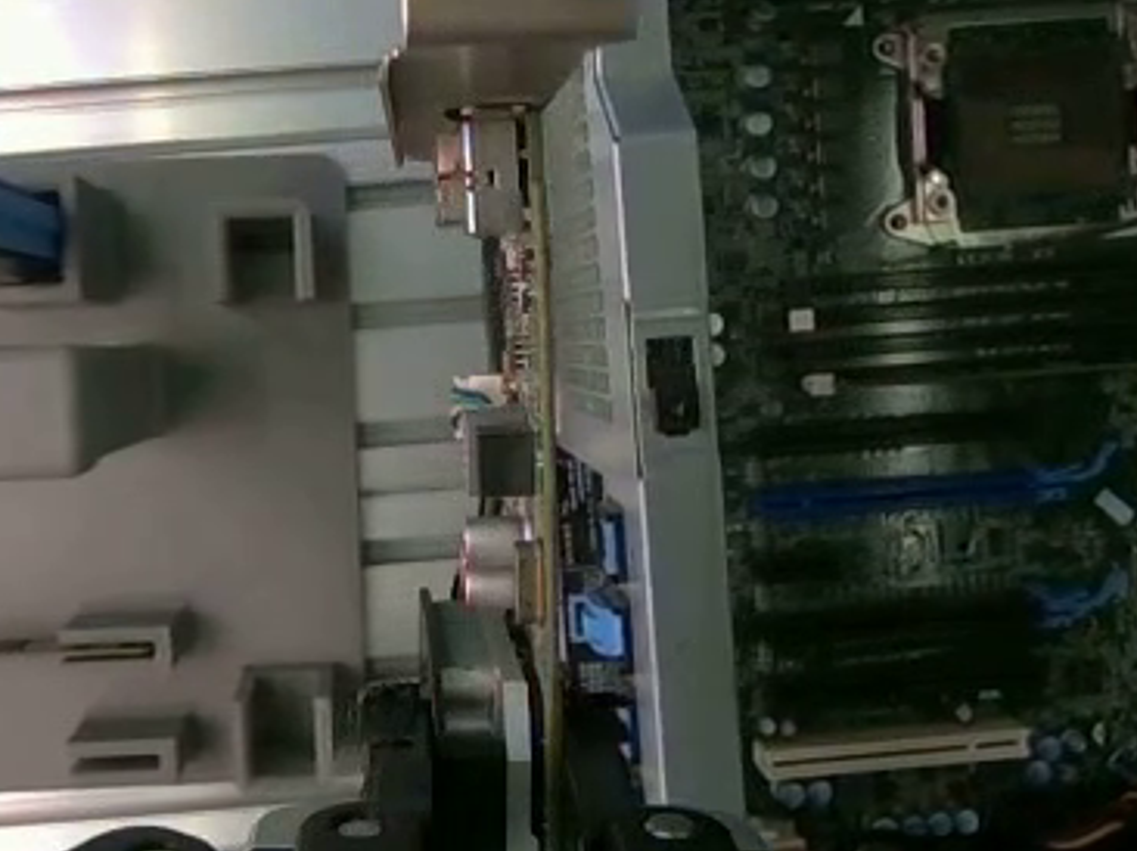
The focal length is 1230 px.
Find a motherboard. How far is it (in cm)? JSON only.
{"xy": [1070, 392], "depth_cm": 39.4}
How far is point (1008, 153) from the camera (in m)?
0.39
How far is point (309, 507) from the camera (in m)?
0.40
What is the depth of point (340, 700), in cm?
39.9
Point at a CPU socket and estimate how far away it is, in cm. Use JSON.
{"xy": [1029, 100], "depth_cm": 38.9}
